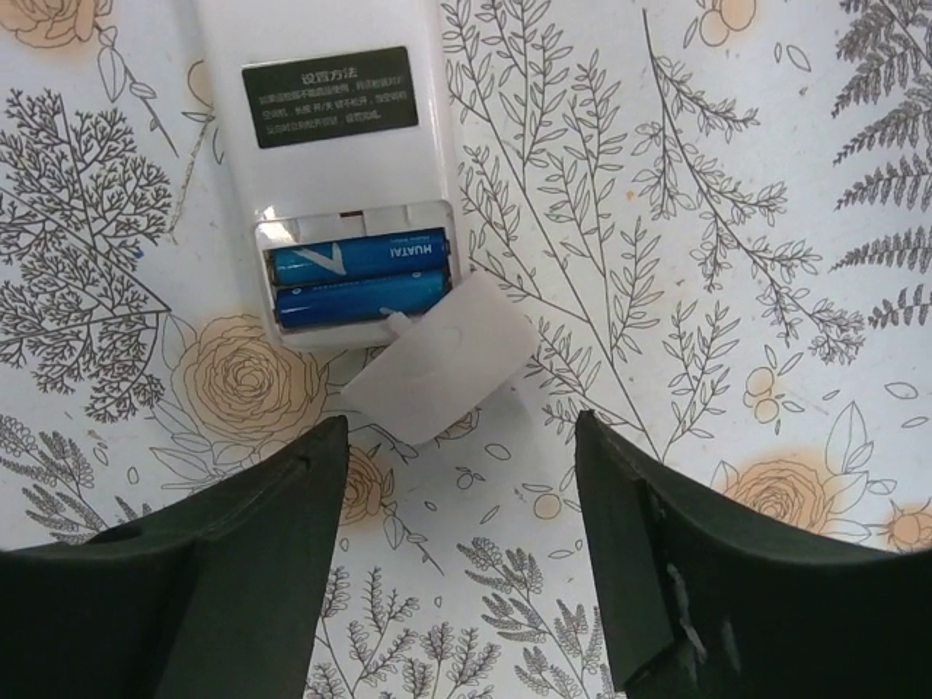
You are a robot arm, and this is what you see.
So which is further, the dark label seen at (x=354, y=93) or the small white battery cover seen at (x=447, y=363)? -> Looks like the small white battery cover.
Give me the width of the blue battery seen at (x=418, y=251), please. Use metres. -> Close to 0.010 metres.
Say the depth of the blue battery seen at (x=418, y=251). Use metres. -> It's roughly 0.142 metres from the lens.
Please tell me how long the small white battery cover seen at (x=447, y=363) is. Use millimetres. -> 50 millimetres.
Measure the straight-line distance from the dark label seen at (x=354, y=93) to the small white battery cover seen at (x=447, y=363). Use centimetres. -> It's about 7.0 centimetres.
